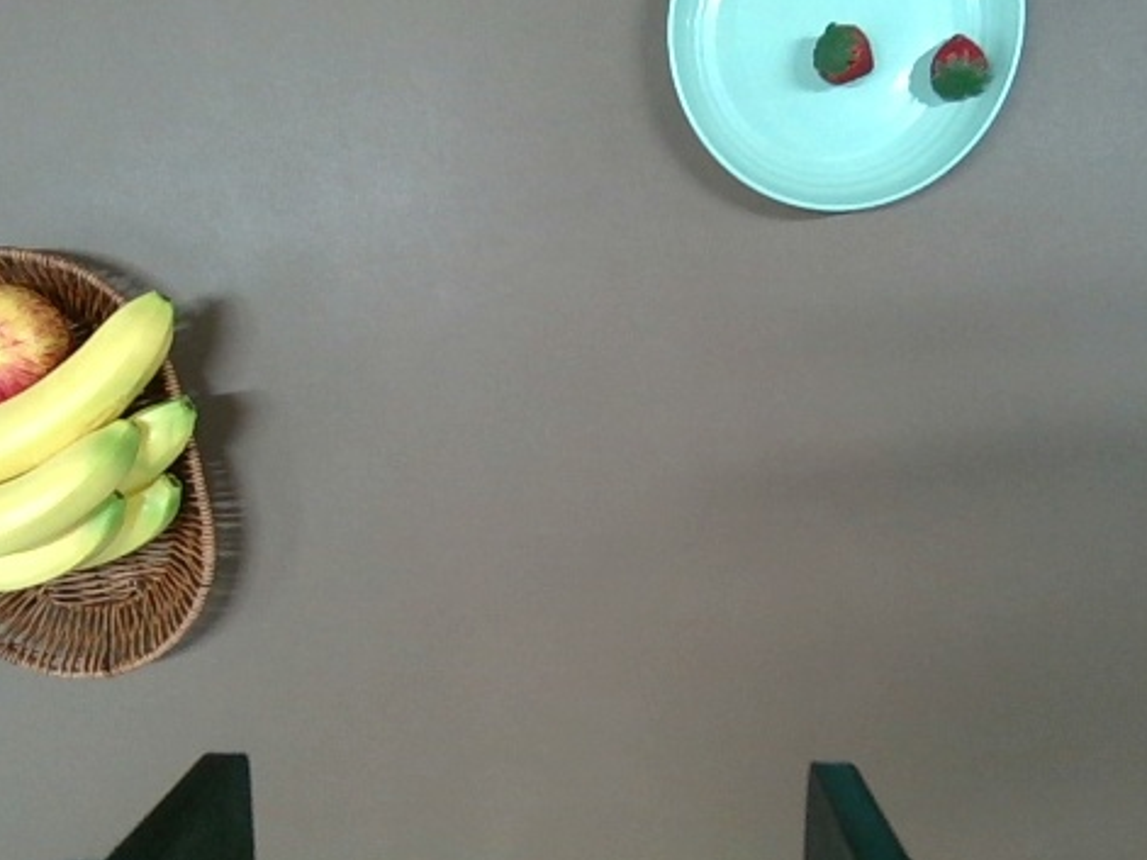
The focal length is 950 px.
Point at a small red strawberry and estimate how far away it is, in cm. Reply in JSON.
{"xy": [958, 71], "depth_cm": 52.4}
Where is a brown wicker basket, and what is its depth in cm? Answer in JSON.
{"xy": [108, 620], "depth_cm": 63.0}
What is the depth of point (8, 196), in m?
0.582
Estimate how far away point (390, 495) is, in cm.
61.8
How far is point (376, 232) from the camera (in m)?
0.581
